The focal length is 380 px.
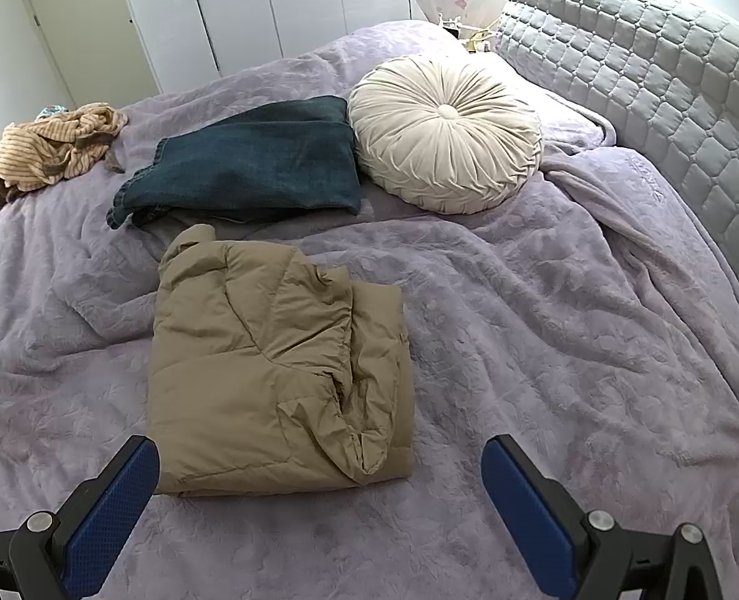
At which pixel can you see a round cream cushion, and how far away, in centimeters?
(445, 136), 58.1 centimeters

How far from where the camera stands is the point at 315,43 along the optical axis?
1.79m

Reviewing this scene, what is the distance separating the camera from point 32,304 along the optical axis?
0.55 meters

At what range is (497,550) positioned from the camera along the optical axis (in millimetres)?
324

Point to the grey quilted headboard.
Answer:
[704,123]

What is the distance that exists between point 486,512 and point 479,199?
45.3cm

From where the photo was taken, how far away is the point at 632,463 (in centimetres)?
31.5

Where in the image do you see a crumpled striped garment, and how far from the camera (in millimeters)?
(49, 148), 819 millimeters

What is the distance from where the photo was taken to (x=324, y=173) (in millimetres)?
609

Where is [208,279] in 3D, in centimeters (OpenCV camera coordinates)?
(-19.0, -2.7, 42.8)

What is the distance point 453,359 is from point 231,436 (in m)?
0.28

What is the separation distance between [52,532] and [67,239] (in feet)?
2.90

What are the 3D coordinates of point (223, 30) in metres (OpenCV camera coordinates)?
(-0.727, -1.499, 1.596)

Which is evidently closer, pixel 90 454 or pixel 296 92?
pixel 90 454

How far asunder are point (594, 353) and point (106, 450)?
64.1 cm

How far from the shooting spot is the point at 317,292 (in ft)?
1.38

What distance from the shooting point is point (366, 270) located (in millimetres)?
557

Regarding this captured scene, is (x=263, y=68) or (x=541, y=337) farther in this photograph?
(x=263, y=68)

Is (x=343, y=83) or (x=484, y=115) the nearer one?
(x=484, y=115)

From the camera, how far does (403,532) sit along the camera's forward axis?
34.9cm
